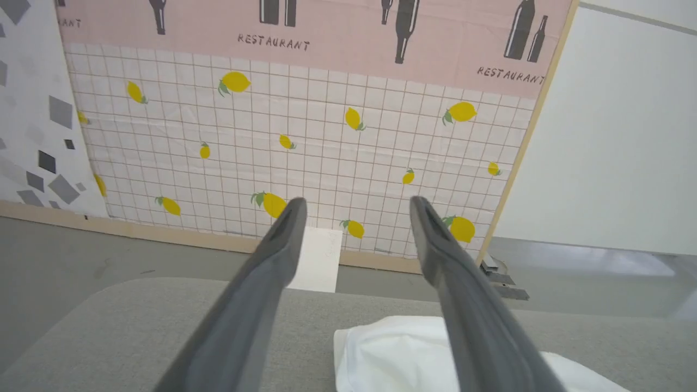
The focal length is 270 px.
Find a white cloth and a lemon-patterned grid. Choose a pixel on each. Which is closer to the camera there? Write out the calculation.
White cloth: at (393, 355), depth ≈ 24.3 cm
Lemon-patterned grid: at (344, 166), depth ≈ 78.6 cm
Comparison: 24.3 < 78.6
Closer: white cloth
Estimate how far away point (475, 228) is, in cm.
84.8
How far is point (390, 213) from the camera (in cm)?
84.2
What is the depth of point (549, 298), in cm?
90.4
